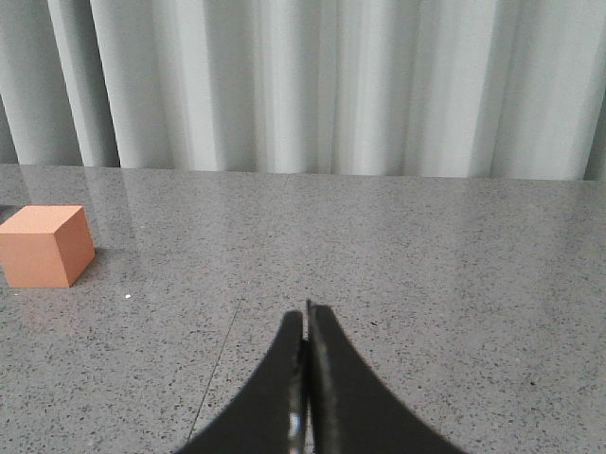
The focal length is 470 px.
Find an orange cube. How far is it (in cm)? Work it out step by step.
Location: (44, 245)
Edges: (47, 205), (47, 287)
Size in the image = 287 - 205 = 82 px
True size ~ 8.2 cm
Depth = focal length * true size / size in the image = 470 * 8.2 / 82 = 47.0 cm
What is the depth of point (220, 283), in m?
0.462
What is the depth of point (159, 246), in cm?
52.8
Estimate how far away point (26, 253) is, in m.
0.441
